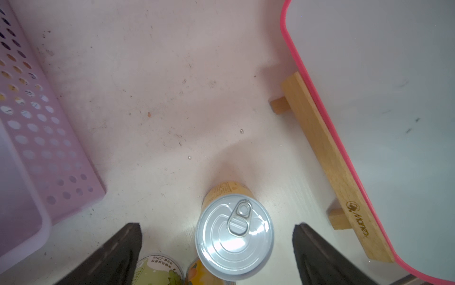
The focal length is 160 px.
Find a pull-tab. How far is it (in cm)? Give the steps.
Pixel: (240, 216)
Edges: (230, 216), (250, 219)
Size in pixels = √((250 − 230)² + (219 − 216)²) = 20 px
True size ≈ 2.1 cm
Distance from the camera = focal length × true size ÷ size in pixels = 160 × 2.1 ÷ 20 = 16.8 cm
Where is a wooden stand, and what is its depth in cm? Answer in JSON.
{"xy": [354, 217], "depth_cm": 16.0}
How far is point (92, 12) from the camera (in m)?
0.23
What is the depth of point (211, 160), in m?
0.22
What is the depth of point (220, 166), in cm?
21.5
